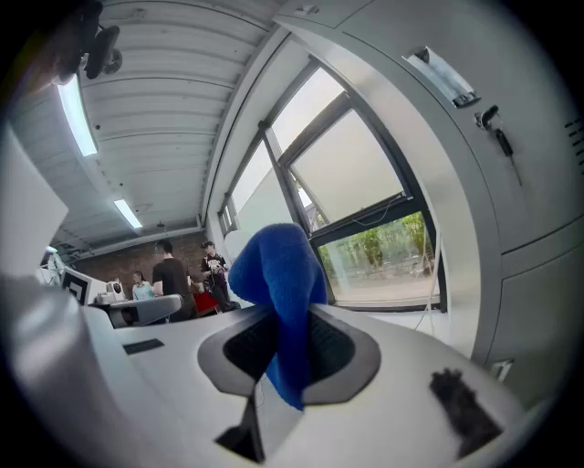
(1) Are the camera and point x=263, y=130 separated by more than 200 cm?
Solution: No.
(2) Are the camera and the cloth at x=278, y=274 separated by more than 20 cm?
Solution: No.
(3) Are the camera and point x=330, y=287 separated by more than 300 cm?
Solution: No.
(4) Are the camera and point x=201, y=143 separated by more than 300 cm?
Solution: No.
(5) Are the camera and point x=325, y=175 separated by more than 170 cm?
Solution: No.
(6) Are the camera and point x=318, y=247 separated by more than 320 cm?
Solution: No.
